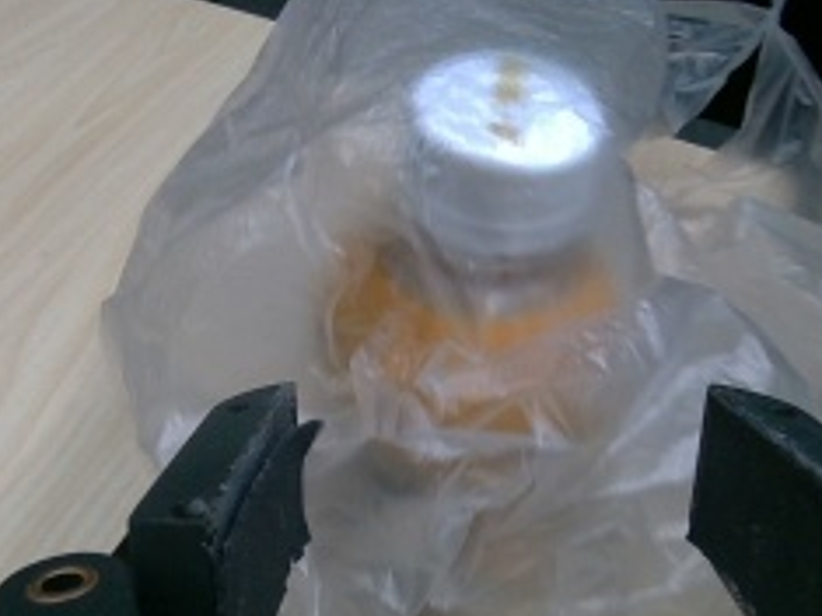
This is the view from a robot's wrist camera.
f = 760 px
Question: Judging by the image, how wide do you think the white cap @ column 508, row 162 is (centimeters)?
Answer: 2.9 centimetres

